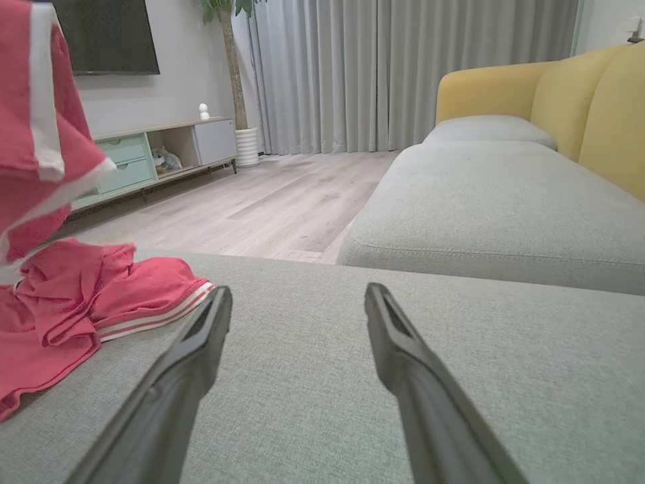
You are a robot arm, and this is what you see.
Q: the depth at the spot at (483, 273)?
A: Approximately 53.2cm.
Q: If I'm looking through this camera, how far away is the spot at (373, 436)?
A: Approximately 18.8cm.
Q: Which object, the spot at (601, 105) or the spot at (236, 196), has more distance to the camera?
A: The spot at (236, 196).
